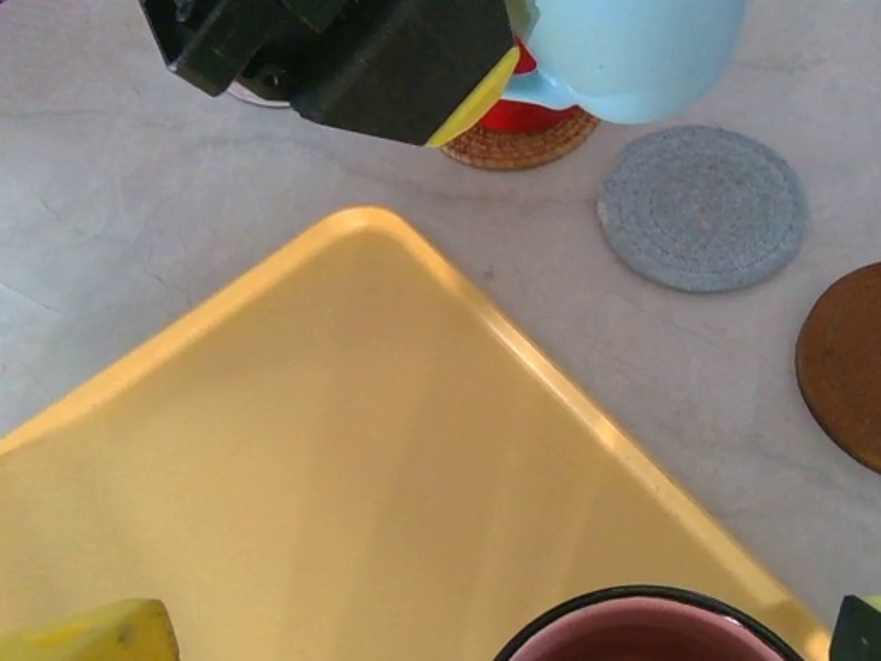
Operator: If a hook dragged the pale blue cup horizontally until it reached the nearer side edge of the picture, would it move right or left?
Robot: Right
Operator: What sign is the woven coaster @ (700, 207)'s horizontal offset from centre if rightward counts as positive, positive or negative?
Robot: Positive
Operator: For a person standing where the camera is and facing the same way, which hand, left or right, is farther from the pale blue cup?
Robot: Left
Operator: If the camera had to face away from the woven coaster @ (700, 207), which way would it rotate, left or right?
Robot: Left
